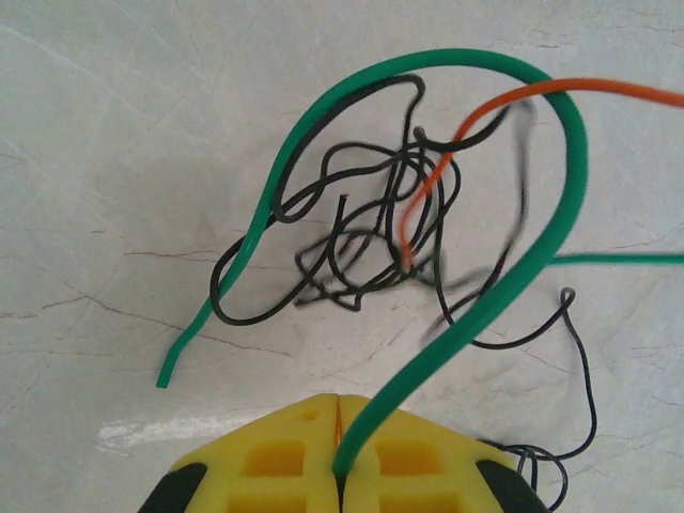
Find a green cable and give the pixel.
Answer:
(576,150)

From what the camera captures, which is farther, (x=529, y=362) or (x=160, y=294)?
(x=529, y=362)

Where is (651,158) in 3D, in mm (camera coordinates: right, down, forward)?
(134, -42, 177)

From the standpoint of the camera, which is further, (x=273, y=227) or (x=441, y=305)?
(x=441, y=305)

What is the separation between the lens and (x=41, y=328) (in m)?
0.106

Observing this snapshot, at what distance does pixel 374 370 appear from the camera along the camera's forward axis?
142 mm

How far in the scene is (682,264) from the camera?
19.3cm

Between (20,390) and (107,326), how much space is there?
1.00 inches

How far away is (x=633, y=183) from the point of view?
175 millimetres

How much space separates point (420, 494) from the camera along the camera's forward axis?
0.057 meters

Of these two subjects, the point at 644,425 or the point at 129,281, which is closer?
the point at 129,281

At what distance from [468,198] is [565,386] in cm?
9.5

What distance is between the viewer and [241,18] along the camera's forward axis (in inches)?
4.45

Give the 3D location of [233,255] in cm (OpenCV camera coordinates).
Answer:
(-2.9, -0.1, 12.0)

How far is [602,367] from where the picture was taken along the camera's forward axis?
18.2 cm

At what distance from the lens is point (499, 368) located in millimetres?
161

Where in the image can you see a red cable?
[433, 182]

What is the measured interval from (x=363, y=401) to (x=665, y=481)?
0.219 meters

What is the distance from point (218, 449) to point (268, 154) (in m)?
0.081
